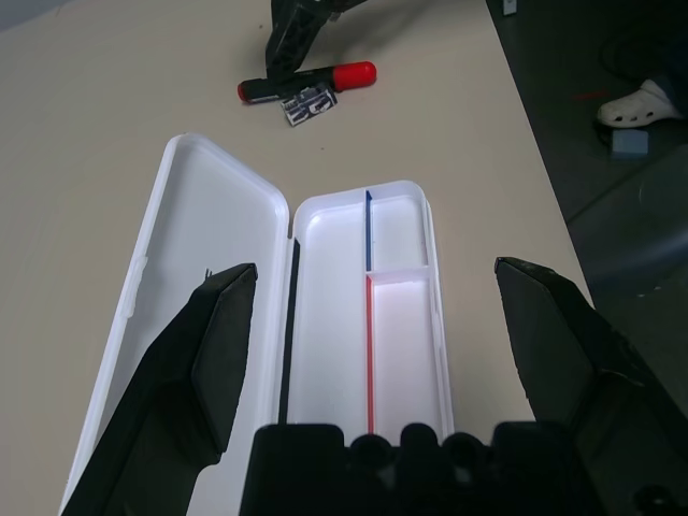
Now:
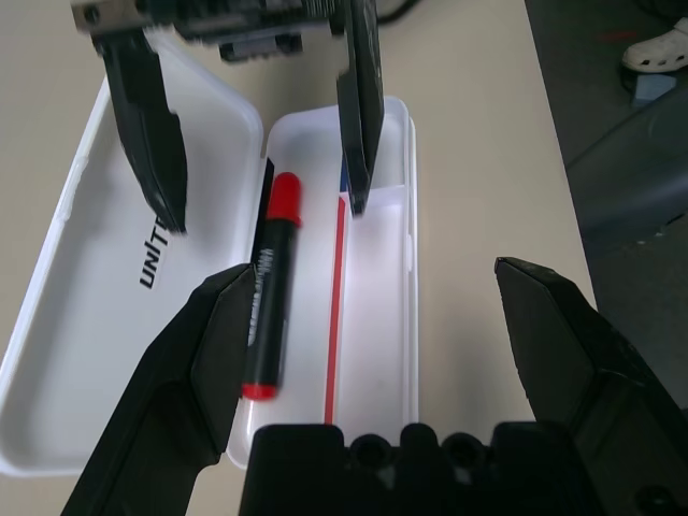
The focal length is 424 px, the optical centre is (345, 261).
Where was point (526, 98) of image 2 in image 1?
[531, 179]
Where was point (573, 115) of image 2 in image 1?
[557, 168]
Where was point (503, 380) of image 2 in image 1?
hidden
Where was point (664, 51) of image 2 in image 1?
[634, 108]
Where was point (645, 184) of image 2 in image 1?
[641, 243]
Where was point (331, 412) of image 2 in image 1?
hidden
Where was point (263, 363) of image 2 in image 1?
hidden
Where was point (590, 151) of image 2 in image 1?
[585, 212]
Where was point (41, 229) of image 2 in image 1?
[70, 309]
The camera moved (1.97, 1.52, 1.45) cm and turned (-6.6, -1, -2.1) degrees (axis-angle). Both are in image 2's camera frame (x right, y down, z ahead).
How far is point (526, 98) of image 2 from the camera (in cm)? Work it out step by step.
In image 1: (531, 179)
Lens distortion: small
Without the rotation = (531, 179) rotated by (6.6, 1, 2.1) degrees = (549, 133)
Parallax in y = 133 - 98 = 35 px
Pixels from centre = 133 - 261 = -128 px
Depth = (focal length * move down - pixels from centre * move ahead) / parallax = (424 * 1.52 - (-128) * 1.45) / 35 = (644.48 - (-185.6)) / 35 = 830.08 / 35 = 23.7 cm
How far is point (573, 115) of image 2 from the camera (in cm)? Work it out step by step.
In image 1: (557, 168)
Lens distortion: small
Without the rotation = (557, 168) rotated by (6.6, 1, 2.1) degrees = (578, 123)
Parallax in y = 123 - 115 = 8 px, too small to triangulate
Depth: about 106.1 cm
